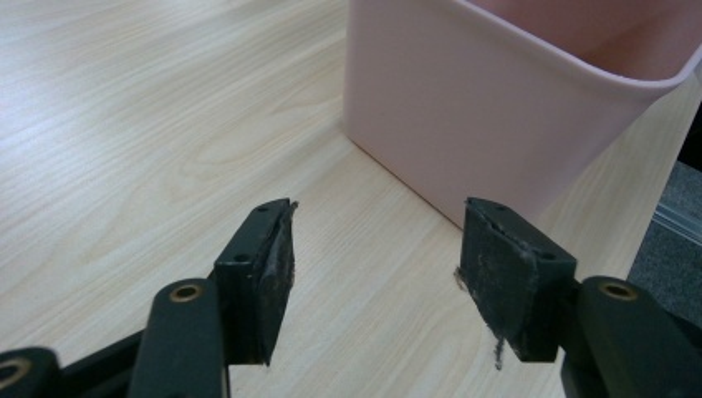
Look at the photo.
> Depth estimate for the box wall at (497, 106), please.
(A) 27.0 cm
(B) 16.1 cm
B
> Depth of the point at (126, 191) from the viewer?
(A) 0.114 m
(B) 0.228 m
B
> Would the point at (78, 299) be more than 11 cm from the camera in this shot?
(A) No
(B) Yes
B
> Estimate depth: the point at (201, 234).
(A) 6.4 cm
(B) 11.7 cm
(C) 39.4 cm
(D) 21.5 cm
D
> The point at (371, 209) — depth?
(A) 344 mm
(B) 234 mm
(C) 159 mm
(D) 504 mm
B
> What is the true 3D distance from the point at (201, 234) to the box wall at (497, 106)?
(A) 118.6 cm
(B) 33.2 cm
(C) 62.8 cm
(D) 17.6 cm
D
